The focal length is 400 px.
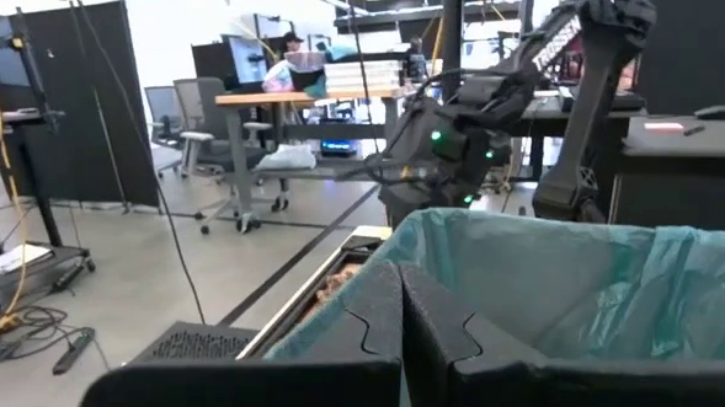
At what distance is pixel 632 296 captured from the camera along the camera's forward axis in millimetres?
248

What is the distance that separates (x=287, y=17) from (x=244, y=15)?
0.60 meters

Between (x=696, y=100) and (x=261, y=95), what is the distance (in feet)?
7.82

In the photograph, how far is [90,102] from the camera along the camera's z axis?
3222 millimetres

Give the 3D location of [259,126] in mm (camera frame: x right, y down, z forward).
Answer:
(-790, -592, 3076)

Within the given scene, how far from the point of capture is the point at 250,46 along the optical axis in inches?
154.85

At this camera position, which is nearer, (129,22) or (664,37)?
(664,37)

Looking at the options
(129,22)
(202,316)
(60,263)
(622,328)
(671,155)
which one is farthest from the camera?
(129,22)

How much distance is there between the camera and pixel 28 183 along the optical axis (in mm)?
2431

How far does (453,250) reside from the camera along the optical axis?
289mm

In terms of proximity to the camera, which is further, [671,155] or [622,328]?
[671,155]

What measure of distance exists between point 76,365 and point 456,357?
2.12 metres

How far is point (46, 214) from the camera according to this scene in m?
2.58

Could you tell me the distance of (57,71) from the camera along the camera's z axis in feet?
10.49

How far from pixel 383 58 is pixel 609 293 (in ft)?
7.38

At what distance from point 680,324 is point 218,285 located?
7.459ft

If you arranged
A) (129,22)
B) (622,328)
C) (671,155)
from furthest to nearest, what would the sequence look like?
(129,22) > (671,155) > (622,328)

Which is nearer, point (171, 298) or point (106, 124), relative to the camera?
point (171, 298)

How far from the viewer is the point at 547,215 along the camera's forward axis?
0.59 meters

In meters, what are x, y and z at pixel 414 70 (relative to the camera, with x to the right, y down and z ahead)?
(0.300, -0.769, 2.325)

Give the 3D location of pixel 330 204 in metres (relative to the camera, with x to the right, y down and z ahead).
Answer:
(-0.274, 0.013, 3.456)

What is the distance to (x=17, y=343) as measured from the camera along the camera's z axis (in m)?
1.80

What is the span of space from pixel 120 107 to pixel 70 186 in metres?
0.98
